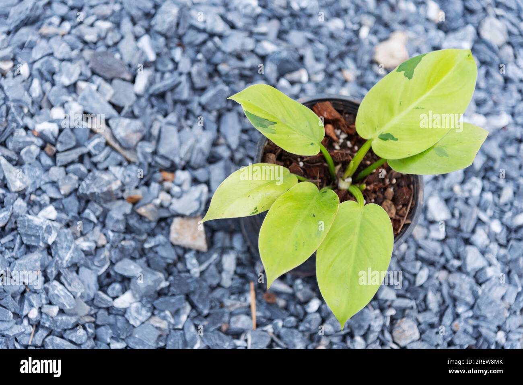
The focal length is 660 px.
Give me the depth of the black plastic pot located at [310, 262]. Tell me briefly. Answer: Depth: 0.509 m.
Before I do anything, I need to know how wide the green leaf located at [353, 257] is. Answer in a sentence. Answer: I'd say 0.045 m.
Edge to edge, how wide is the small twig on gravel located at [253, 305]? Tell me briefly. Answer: About 0.004 m, judging by the image.
